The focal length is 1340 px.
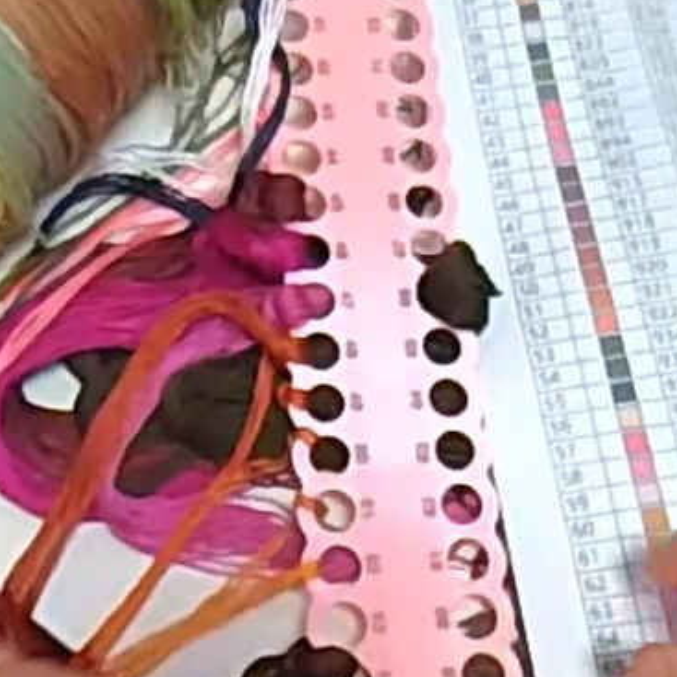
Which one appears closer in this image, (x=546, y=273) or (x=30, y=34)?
(x=30, y=34)

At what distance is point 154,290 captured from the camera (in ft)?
1.338

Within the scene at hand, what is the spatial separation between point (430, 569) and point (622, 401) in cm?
7.8

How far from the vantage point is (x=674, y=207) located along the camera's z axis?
16.71 inches

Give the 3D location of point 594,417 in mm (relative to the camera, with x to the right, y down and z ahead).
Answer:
(75, 23, 401)

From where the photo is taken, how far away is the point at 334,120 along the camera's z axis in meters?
0.419

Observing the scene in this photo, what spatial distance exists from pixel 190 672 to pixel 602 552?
0.395ft

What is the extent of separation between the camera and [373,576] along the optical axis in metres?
0.376

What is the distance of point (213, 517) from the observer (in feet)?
1.290

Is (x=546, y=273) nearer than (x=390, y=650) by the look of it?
No

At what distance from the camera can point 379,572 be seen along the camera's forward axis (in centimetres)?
37.6

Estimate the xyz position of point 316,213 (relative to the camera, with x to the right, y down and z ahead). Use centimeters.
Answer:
(-0.7, -3.8, 40.8)

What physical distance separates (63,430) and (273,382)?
0.065 metres

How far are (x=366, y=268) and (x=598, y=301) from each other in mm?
73

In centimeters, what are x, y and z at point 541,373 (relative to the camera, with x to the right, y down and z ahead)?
(6.1, 1.0, 40.7)

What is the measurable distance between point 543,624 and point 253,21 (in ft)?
0.667

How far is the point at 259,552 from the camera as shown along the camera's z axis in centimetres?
38.7

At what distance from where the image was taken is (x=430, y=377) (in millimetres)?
397

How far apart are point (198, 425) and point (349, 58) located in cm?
12.9

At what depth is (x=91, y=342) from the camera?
0.396 meters
